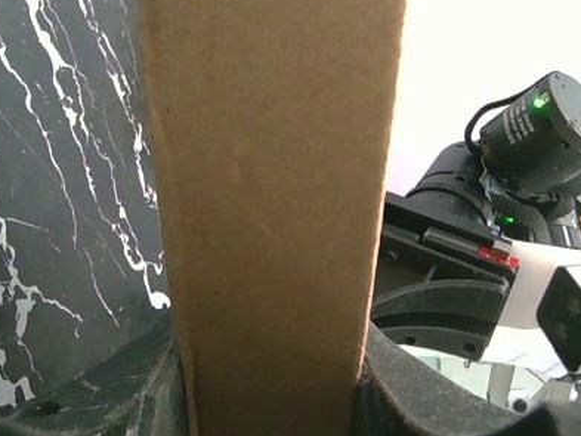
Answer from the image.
Find the real distance, not the image one, between the surface at (191, 297) and the cardboard near (271, 138). A rough figure will do.
0.03 m

The surface at (398, 296) or the cardboard near (271, 138), farther from camera?
the surface at (398, 296)

whether the surface at (191, 297) is farther from the viewer than the surface at (302, 8)
yes

Give the depth of the surface at (238, 331) relative to the camera. A rough figure will do.
0.09 m

